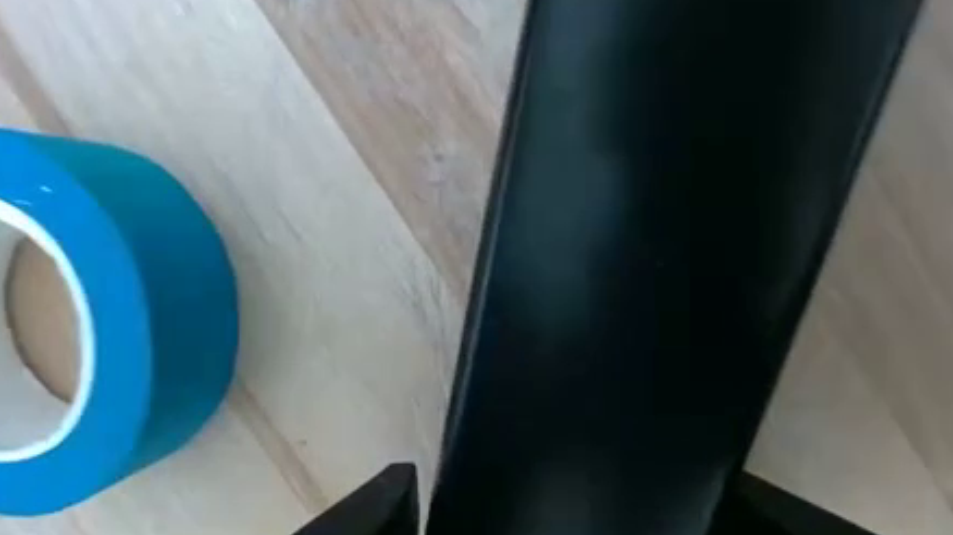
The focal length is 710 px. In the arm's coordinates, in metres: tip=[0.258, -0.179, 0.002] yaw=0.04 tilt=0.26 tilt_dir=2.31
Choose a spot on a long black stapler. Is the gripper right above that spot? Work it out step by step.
Long black stapler: pixel (677, 246)
Where the gripper would land: (551, 485)
Error right in the picture ≈ 0.015 m
Error up in the picture ≈ 0.036 m
Picture right, in the arm's axes = (cos(yaw), sin(yaw)) = (cos(0.04), sin(0.04)) = (0.999, 0.040)
Picture up, in the arm's axes = (-sin(yaw), cos(yaw)) = (-0.040, 0.999)
Move = error right · picture right + error up · picture up = 0.015 · (0.999, 0.040) + 0.036 · (-0.040, 0.999) = (0.014, 0.037) m
Target = tip + move = (0.258, -0.179) + (0.014, 0.037) = (0.272, -0.142) m
Length of the move = √(0.014² + 0.037²) = 0.040 m
Lined up (within 0.02 m)? 0.040 ≥ 0.02, so no
